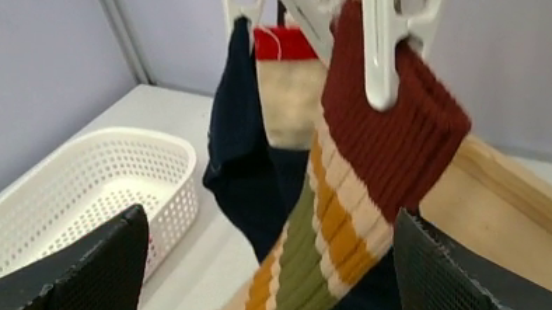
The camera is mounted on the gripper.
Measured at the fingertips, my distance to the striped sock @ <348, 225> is 1.6 inches.
